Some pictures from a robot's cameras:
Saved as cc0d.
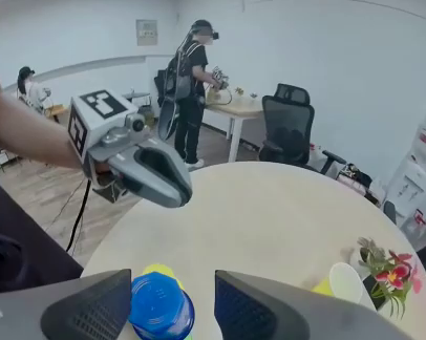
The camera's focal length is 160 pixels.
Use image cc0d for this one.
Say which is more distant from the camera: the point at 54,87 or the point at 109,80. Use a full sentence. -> From the camera's viewpoint, the farther of the point at 54,87 and the point at 109,80 is the point at 109,80.
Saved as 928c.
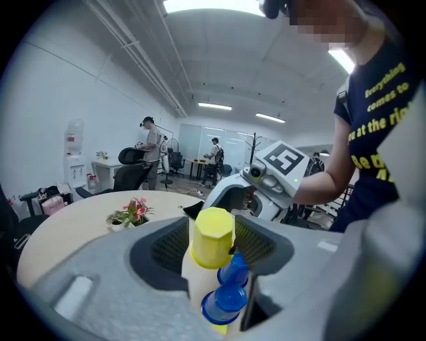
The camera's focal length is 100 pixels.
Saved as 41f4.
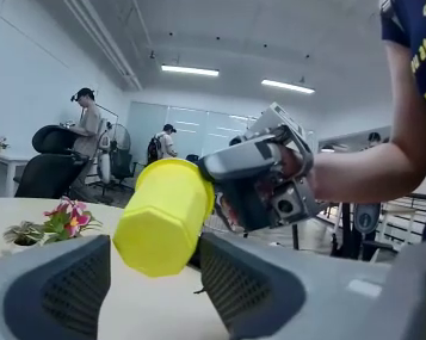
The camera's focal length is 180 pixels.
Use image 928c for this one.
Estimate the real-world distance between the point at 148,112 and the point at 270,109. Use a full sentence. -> The segment joining the point at 148,112 and the point at 270,109 has a length of 4.8 m.
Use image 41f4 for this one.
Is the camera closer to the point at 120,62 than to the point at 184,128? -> Yes.
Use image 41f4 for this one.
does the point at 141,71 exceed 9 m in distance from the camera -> No.
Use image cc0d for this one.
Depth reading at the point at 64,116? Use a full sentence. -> The camera depth at the point at 64,116 is 1.9 m.
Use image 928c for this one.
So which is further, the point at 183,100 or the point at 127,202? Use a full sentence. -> Given the point at 183,100 and the point at 127,202, the farther one from the lens is the point at 183,100.
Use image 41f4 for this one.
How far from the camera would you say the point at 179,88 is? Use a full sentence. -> Seen from the camera, the point at 179,88 lies at a depth of 4.5 m.
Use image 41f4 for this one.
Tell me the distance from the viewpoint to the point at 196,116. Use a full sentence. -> The camera is separated from the point at 196,116 by 4.6 m.
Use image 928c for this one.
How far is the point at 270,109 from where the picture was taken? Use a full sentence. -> The distance between the lens and the point at 270,109 is 3.8 m.
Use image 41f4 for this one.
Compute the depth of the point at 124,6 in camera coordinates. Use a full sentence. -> The picture puts the point at 124,6 at a depth of 2.2 m.
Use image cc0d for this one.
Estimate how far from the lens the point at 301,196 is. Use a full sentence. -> The point at 301,196 lies at roughly 0.5 m from the camera.
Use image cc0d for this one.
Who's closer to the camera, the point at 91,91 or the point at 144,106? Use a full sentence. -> Comparing the point at 91,91 and the point at 144,106, the smaller distance from the camera belongs to the point at 91,91.
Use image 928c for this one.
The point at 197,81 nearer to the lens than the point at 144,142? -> No.
